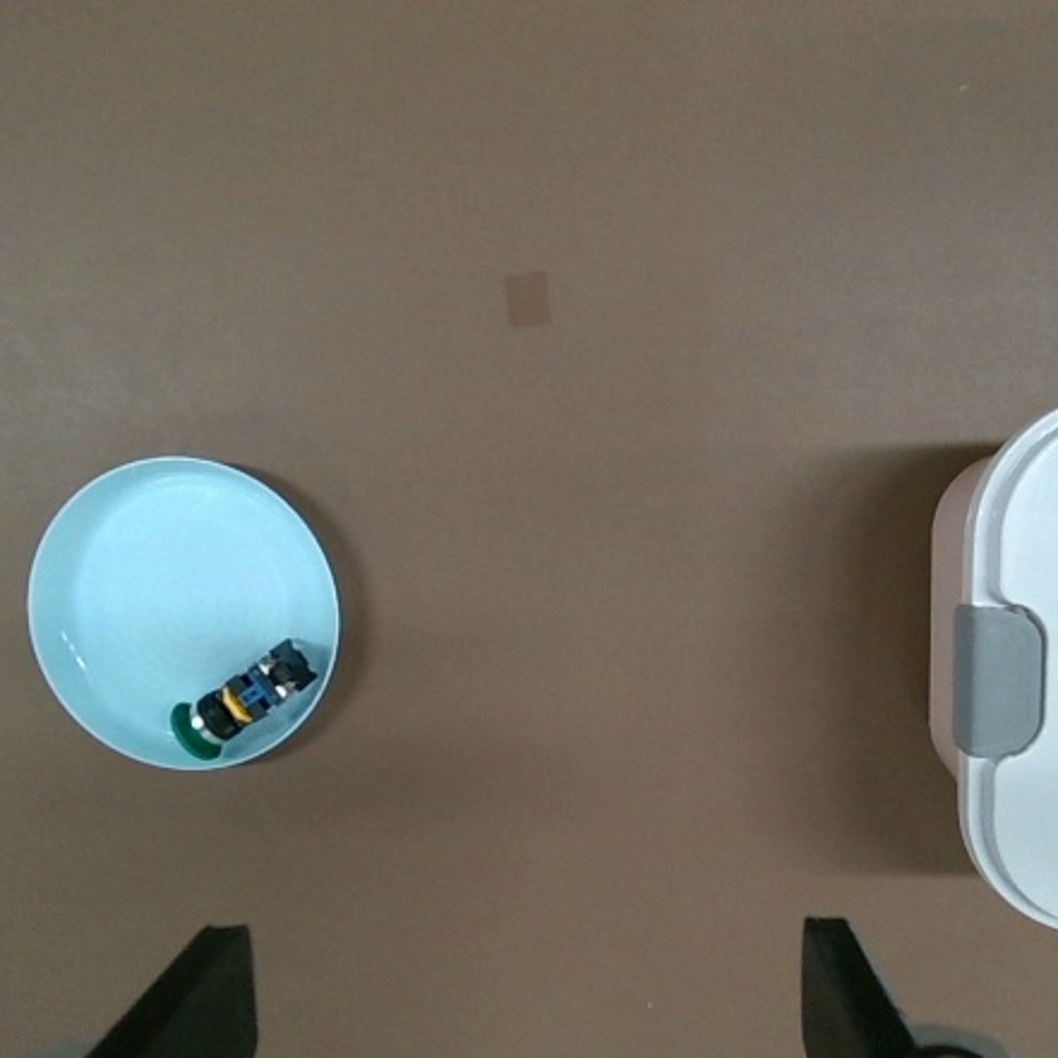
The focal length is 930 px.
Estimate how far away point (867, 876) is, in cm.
56.5
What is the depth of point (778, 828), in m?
0.563
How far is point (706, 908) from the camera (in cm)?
57.1
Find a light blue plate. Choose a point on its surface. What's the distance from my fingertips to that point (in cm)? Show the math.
Where the fingertips would meet: pixel (534, 937), depth ≈ 16.4 cm
Light blue plate: pixel (178, 569), depth ≈ 55.4 cm
Forward = object depth - fingertip depth = 55.4 - 16.4 = 39.0 cm
Right of the fingertips ≈ -23.7 cm
Down from the fingertips ≈ -7.2 cm
Straight-line distance = √(forward² + right² + down²) = √(39.0² + (-23.7)² + (-7.2)²) = 46.2 cm
